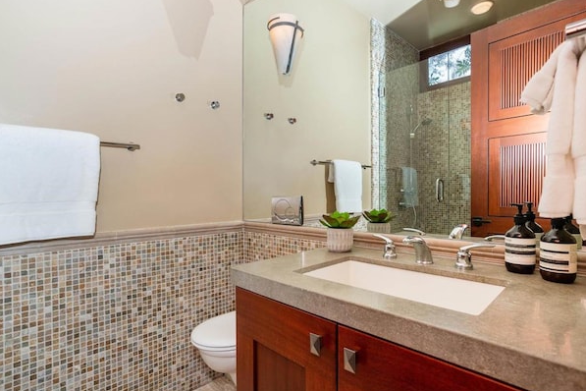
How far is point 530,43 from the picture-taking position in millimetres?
1080

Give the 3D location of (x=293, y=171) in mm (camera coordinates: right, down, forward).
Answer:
(6, -152, 1975)

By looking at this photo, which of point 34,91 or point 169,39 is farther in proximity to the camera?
point 169,39

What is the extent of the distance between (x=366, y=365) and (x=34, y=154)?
1.39 meters

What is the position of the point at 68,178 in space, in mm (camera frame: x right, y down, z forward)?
(-928, -71, 1285)

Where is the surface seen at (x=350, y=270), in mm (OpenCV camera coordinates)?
(230, 298, 1233)

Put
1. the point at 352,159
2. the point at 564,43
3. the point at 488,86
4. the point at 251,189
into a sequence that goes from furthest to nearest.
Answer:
1. the point at 251,189
2. the point at 352,159
3. the point at 488,86
4. the point at 564,43

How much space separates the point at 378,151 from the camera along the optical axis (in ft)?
5.23

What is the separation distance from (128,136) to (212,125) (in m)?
0.50

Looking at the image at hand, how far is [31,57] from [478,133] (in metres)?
1.81

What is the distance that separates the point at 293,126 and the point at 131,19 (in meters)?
1.03

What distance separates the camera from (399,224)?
4.66 ft

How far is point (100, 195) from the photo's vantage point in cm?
146

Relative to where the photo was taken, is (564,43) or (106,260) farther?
(106,260)

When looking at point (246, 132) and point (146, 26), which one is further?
point (246, 132)

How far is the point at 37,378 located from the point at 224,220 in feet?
3.59

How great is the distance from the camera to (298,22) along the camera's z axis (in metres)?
1.94

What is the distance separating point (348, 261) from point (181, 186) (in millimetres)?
1033

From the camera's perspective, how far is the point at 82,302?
1.39 meters

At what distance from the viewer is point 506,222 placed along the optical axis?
44.2 inches

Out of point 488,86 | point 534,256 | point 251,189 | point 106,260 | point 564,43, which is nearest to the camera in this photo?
point 564,43

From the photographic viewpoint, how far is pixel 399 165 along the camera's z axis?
1465 millimetres

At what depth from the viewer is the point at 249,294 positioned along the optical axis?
1.00m
